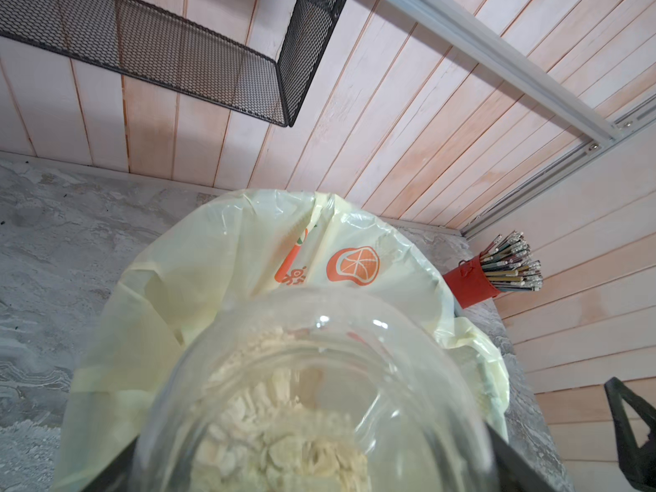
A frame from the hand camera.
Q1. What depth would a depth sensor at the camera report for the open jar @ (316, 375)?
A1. 6.8 cm.

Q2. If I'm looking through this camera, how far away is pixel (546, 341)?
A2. 70.9 cm.

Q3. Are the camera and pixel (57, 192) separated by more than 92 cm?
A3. Nope.

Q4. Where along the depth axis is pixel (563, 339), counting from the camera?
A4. 68.3 cm.

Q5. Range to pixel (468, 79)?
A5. 46.8 cm.

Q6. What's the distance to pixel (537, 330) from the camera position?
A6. 72.7 cm.

